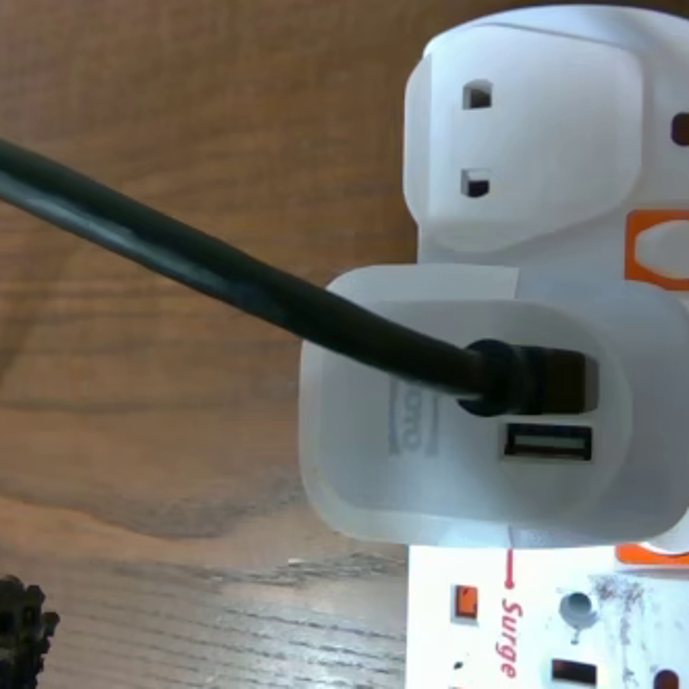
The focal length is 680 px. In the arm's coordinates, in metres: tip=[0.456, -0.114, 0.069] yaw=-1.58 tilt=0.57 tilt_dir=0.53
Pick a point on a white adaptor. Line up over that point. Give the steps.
White adaptor: at (577, 102)
Going straight down, the gripper lands at: (428, 543)
Error right in the picture ~ 0.032 m
Error up in the picture ~ 0.090 m
Picture right, in the arm's axes = (cos(yaw), sin(yaw)) = (cos(-1.58), sin(-1.58)) = (-0.009, -1.000)
Picture up, in the arm's axes = (-sin(yaw), cos(yaw)) = (1.000, -0.009)
Move = error right * picture right + error up * picture up = 0.032 * (-0.009, -1.000) + 0.090 * (1.000, -0.009) = (0.090, -0.033) m
Target = tip + move = (0.456, -0.114) + (0.090, -0.033) = (0.546, -0.147) m
Length of the move = sqrt(0.090**2 + (-0.033)**2) = 0.096 m
Already lined up (within 0.02 m)? 0.096 >= 0.02, so no
